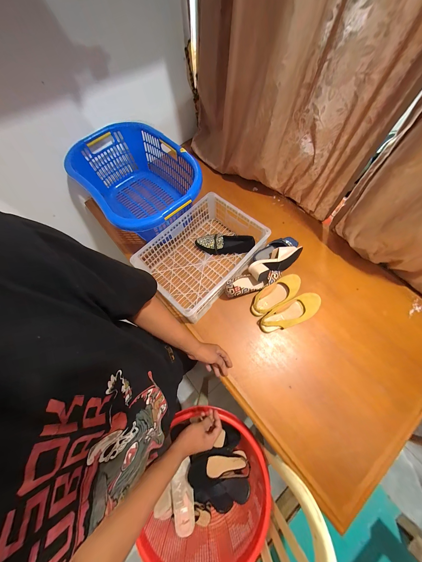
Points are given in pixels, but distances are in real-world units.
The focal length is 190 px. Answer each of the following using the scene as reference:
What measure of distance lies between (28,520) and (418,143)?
84.6cm

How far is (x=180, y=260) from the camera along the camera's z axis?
81.8 centimetres

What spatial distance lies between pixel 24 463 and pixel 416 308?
3.450 feet

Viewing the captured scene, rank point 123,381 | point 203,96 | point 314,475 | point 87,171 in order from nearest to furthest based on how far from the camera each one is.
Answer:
point 123,381 → point 314,475 → point 203,96 → point 87,171

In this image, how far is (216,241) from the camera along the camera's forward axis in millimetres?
793

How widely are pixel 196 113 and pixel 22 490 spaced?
1.360m

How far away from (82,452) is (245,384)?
532 mm

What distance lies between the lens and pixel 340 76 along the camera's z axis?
0.457 meters

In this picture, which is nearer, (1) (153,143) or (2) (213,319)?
(2) (213,319)

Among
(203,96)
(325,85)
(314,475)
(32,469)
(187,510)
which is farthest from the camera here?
(203,96)

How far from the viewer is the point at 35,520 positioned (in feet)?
0.527

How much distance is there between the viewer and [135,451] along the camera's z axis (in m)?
0.300

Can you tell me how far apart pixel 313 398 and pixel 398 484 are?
1122 mm

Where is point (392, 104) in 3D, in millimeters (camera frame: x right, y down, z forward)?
(438, -426, 448)

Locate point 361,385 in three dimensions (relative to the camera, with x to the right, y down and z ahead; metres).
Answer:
(0.490, 0.340, 0.605)

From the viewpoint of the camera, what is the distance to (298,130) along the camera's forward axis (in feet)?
2.050

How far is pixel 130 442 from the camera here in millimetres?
285

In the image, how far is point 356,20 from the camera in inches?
15.07

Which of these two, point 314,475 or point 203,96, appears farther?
point 203,96

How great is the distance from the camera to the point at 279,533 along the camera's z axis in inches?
22.91

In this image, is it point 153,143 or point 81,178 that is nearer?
point 81,178

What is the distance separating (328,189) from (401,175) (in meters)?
0.249

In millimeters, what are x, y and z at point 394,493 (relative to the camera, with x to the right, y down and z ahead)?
(1030, 1191, 1038)
